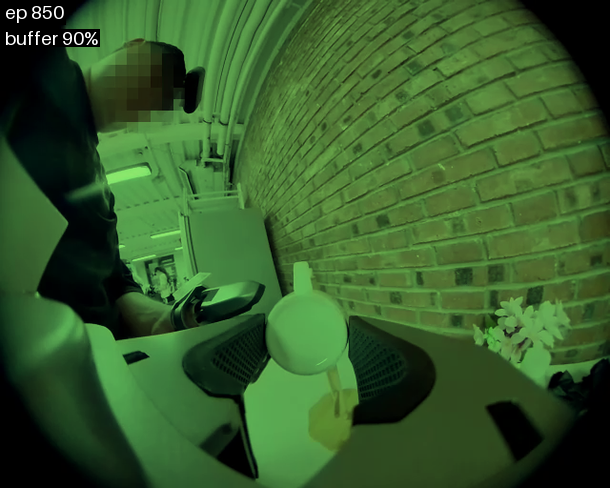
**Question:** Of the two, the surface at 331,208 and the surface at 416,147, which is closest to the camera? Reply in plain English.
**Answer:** The surface at 416,147, I think.

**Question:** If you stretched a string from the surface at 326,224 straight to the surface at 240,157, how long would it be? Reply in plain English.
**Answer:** It's about 168.3 cm.

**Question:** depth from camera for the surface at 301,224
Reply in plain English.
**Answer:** About 72.7 cm from the camera.

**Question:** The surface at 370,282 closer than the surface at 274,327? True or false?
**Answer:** False

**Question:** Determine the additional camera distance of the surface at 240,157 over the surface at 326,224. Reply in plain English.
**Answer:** Around 98.9 cm deeper.

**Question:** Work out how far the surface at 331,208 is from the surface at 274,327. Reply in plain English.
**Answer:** About 50.5 cm apart.

